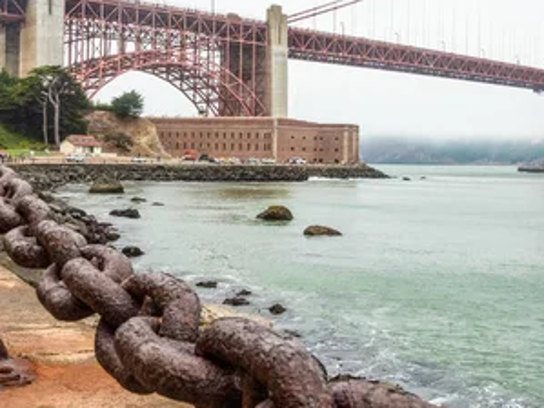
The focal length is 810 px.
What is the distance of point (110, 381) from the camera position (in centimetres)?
316

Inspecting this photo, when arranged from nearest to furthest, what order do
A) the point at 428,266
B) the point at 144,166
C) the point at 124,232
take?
the point at 428,266 < the point at 124,232 < the point at 144,166

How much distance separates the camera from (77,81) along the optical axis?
2160 inches

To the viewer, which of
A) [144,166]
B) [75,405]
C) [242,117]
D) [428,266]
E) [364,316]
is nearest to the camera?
[75,405]

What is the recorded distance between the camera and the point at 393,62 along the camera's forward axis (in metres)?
66.8

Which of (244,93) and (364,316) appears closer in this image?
(364,316)

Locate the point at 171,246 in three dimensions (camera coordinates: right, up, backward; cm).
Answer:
(-209, -89, -1712)

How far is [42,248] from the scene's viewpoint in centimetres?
192

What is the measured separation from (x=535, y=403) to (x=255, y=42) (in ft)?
203

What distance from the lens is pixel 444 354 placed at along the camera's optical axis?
8.49m

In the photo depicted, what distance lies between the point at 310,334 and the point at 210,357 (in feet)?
26.2

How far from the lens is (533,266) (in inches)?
642

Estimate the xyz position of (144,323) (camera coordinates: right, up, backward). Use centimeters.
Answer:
(-21, -19, -134)

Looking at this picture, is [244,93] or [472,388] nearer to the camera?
[472,388]

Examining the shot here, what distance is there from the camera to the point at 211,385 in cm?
111

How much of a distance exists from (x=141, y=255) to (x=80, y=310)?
43.7 feet

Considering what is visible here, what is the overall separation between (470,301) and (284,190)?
33889mm

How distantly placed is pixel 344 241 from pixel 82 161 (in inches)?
1225

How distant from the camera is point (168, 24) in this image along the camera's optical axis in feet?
206

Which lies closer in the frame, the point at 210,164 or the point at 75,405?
the point at 75,405

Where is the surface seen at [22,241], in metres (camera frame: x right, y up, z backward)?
(-0.60, -0.09, -1.99)

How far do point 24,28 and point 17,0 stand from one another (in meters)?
1.90

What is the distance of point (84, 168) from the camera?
45.5m
